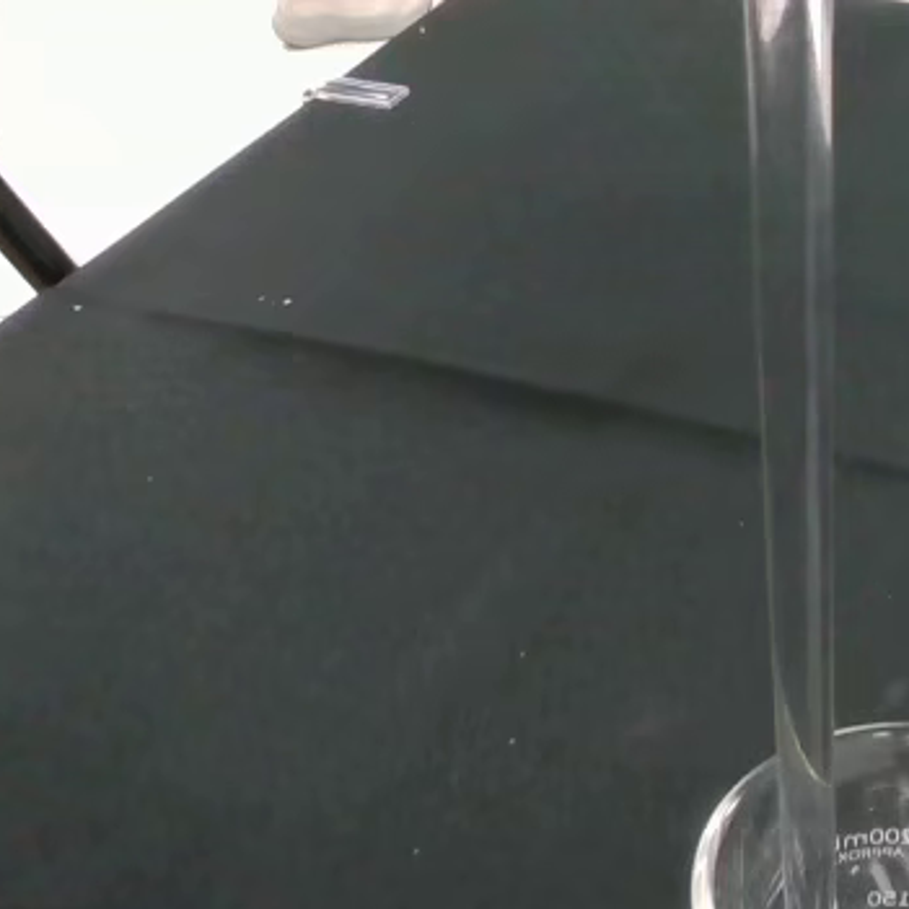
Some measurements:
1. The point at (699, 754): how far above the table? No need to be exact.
roughly 0 mm
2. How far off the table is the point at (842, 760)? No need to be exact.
roughly 95 mm
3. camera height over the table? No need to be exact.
roughly 289 mm
